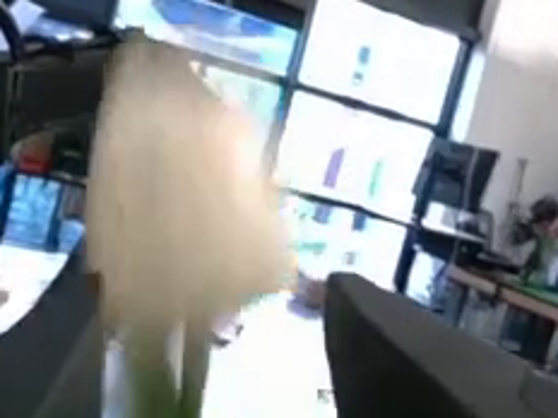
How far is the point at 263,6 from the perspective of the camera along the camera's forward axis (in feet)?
16.100

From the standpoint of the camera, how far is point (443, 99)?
5.514m

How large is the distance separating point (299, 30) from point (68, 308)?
5.070 meters

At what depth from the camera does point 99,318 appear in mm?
90

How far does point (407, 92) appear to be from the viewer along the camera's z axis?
5.408 m

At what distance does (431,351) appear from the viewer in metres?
0.083

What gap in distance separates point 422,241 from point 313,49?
1.543m

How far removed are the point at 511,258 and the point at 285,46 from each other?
1.901 m

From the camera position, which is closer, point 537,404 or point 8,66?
point 537,404

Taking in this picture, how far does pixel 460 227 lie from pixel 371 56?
5.197 ft

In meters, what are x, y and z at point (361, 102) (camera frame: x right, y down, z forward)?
(0.528, -0.713, 5.295)

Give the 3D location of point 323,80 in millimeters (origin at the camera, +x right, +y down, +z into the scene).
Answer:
(272, -842, 5171)

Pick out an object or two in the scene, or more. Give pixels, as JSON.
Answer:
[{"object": "blurred white blossom", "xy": [176, 200]}]

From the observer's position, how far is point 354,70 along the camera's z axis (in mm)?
5239

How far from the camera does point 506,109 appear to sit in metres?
5.211

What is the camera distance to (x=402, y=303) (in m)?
0.097
